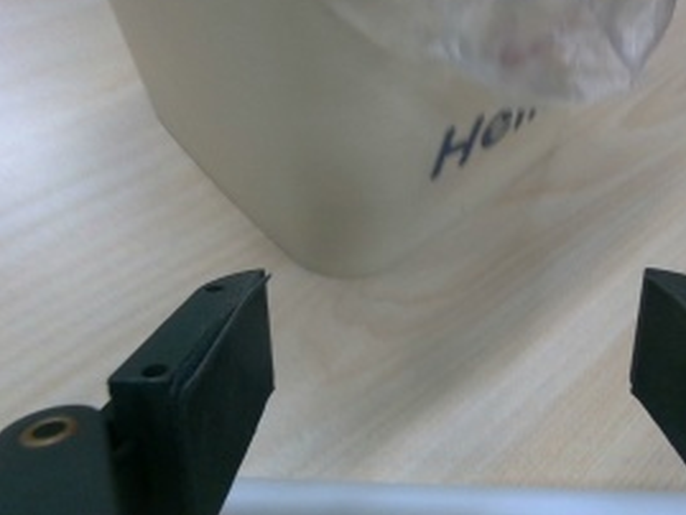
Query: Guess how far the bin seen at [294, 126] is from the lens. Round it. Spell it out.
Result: Fifteen centimetres.
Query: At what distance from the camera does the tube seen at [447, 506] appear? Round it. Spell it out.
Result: Fifteen centimetres.
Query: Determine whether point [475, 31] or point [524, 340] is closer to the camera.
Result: Point [475, 31].
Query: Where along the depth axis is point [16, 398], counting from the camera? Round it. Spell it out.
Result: Eighteen centimetres.
